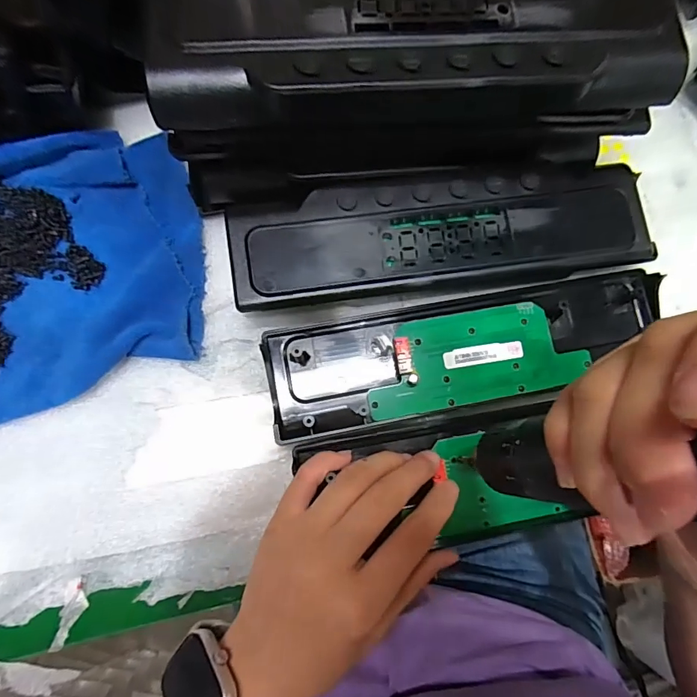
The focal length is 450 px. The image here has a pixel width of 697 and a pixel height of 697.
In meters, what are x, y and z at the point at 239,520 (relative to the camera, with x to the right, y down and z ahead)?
(-0.061, 0.098, 0.251)

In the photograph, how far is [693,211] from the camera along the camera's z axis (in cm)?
29.8

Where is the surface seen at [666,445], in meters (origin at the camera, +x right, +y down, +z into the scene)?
(0.073, 0.022, 0.095)

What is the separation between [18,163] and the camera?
0.930 ft

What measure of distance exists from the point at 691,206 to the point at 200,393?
0.348 m

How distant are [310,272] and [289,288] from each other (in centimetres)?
1.4

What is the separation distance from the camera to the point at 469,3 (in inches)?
8.21

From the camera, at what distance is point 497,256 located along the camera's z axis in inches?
10.01

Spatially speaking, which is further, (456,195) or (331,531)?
(456,195)

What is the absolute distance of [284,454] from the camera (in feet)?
0.849

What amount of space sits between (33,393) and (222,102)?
0.188m

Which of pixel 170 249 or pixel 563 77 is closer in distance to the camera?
pixel 563 77

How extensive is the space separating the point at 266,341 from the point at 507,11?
20.1 centimetres

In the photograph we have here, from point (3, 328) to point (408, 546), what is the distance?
25.3cm

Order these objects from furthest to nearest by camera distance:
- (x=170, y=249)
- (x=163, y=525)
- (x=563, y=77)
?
(x=170, y=249) > (x=163, y=525) > (x=563, y=77)

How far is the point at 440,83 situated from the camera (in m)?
0.200

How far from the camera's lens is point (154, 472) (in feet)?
0.830

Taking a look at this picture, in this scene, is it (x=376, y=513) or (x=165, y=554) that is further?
(x=165, y=554)

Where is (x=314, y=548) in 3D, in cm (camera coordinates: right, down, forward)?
(-1.5, 9.3, 20.3)

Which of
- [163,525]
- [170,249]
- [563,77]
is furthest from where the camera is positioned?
[170,249]

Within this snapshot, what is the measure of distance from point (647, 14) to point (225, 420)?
0.294 meters

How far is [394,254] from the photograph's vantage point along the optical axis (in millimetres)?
255

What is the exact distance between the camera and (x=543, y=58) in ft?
0.661
